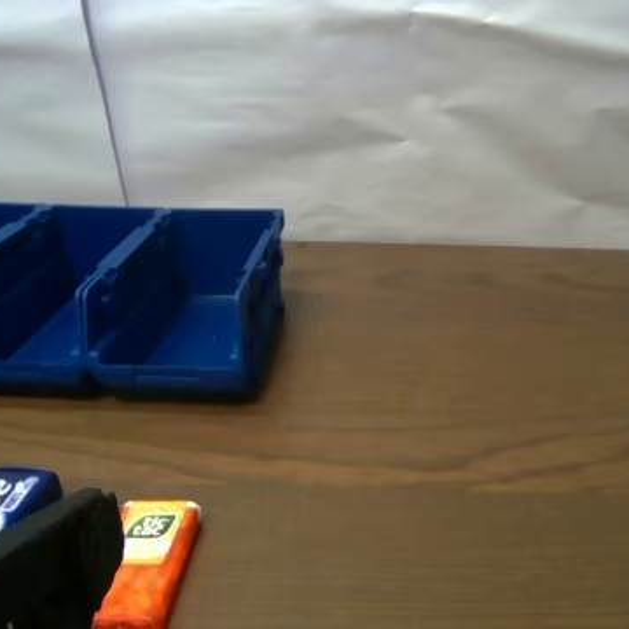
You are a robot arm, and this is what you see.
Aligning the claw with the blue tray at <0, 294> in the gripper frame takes 29 centimeters left and 10 centimeters down.
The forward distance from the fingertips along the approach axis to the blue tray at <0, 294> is 29 centimeters.
